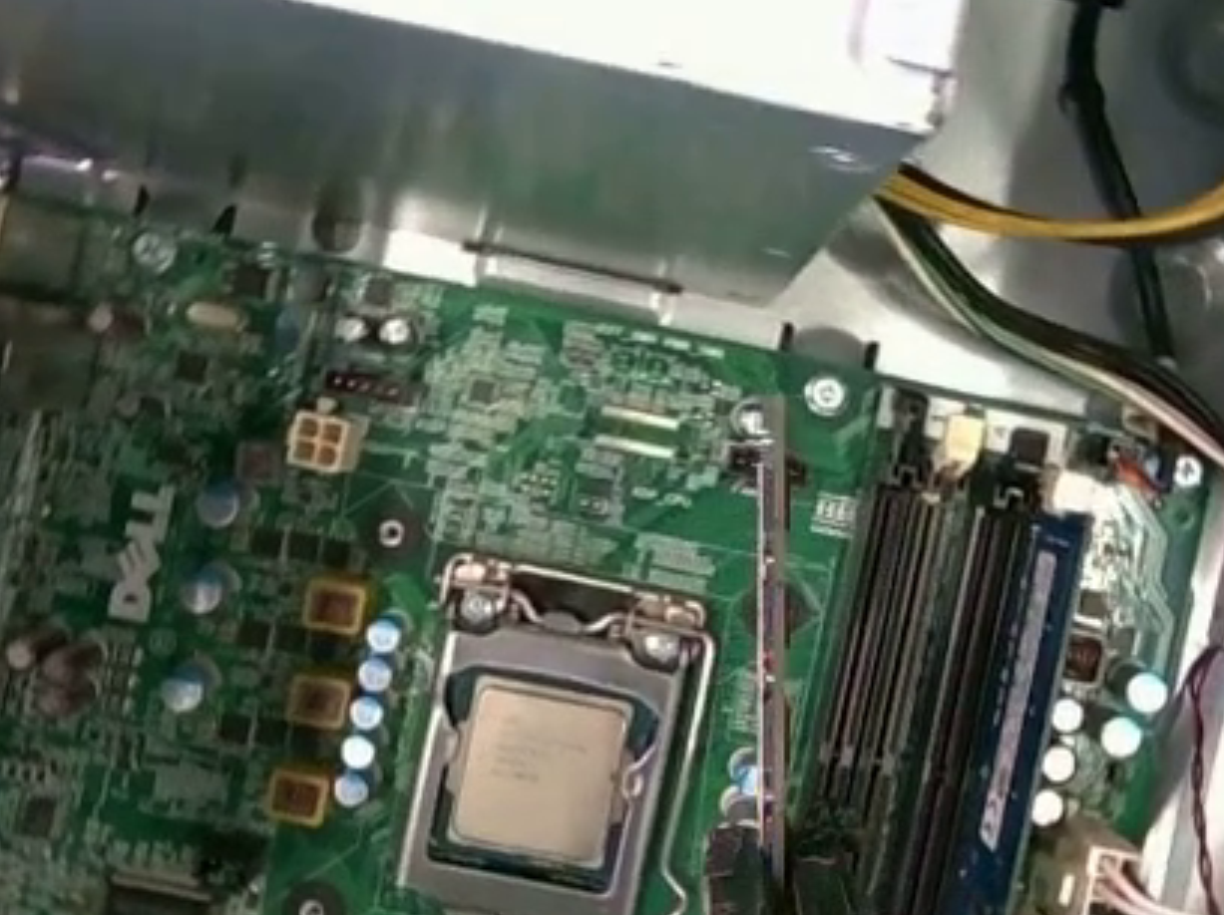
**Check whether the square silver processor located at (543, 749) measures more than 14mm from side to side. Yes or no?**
Yes

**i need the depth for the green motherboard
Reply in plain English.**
It's 230mm away.

